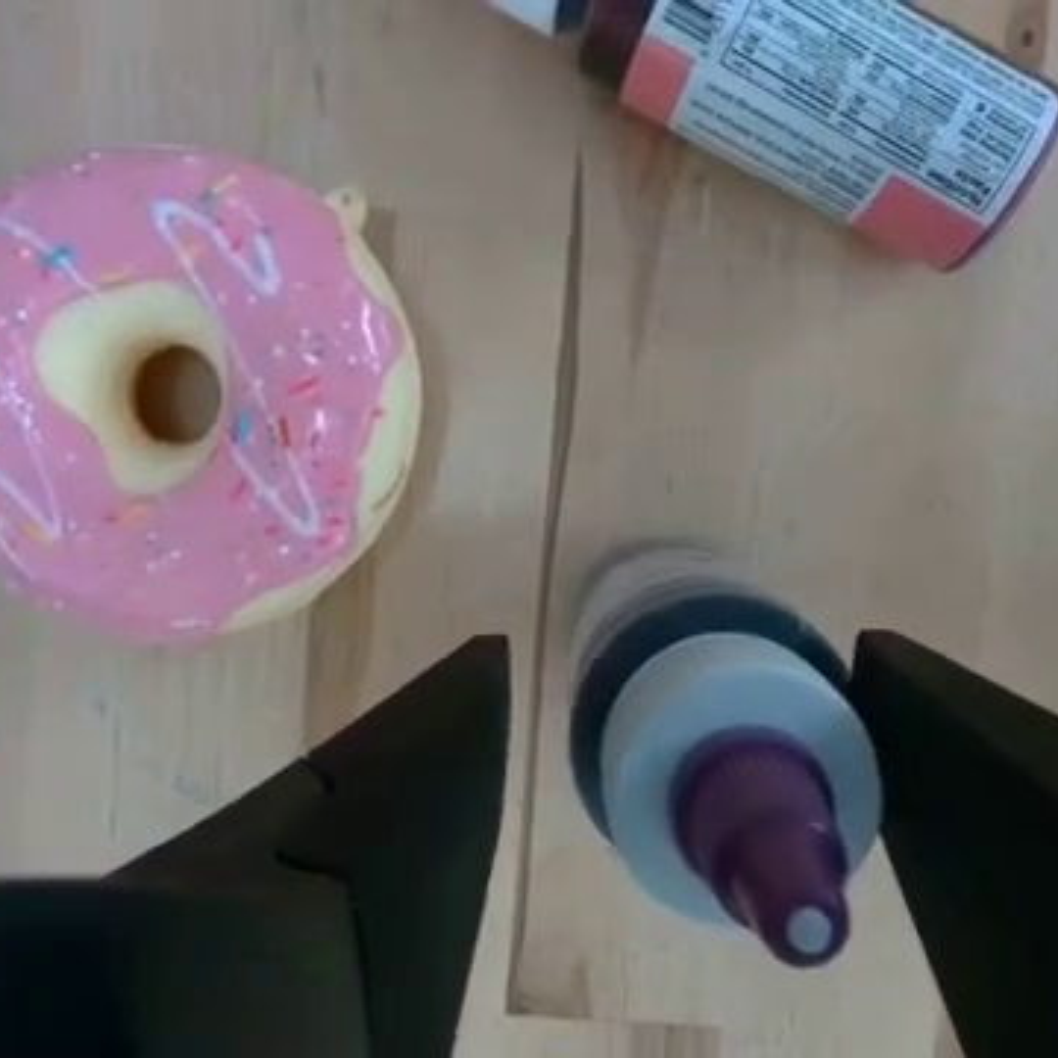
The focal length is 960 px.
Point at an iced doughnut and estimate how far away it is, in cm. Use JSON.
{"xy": [168, 371], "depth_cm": 17.3}
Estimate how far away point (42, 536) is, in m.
0.15
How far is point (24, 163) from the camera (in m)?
0.17
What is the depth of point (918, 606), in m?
0.19
